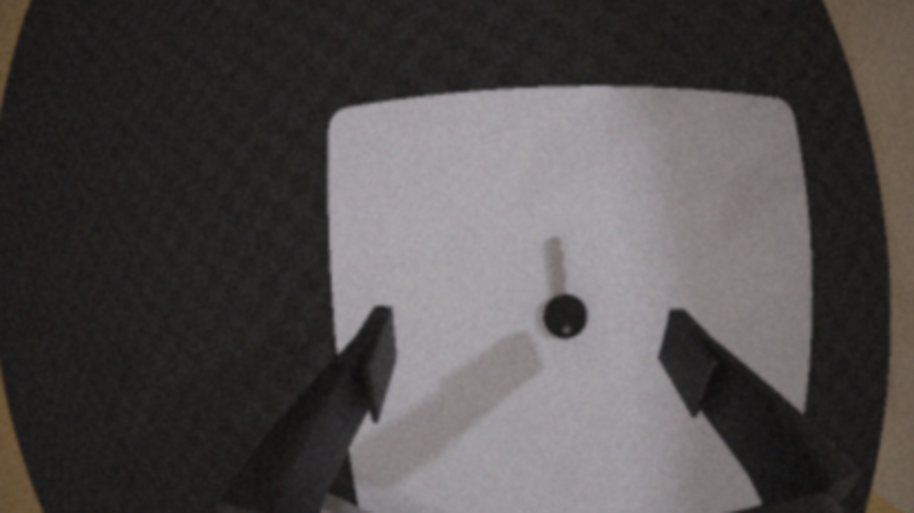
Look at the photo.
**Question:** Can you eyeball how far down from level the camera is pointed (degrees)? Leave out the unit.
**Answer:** 82

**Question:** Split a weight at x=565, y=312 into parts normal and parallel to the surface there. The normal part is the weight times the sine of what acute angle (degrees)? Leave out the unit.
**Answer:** 90

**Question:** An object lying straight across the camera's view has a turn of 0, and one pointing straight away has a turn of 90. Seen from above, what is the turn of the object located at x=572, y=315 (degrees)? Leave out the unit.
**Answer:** 73

